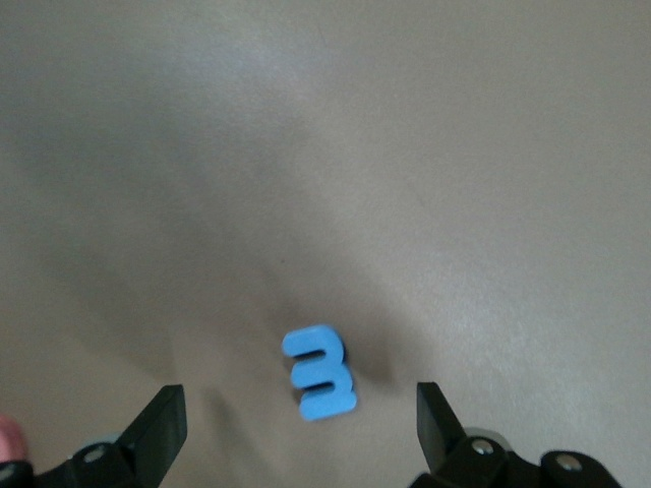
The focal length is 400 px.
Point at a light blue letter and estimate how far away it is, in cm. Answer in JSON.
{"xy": [320, 373], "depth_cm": 16.3}
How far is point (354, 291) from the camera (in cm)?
16.8
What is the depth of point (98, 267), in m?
0.170
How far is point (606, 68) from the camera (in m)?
0.162
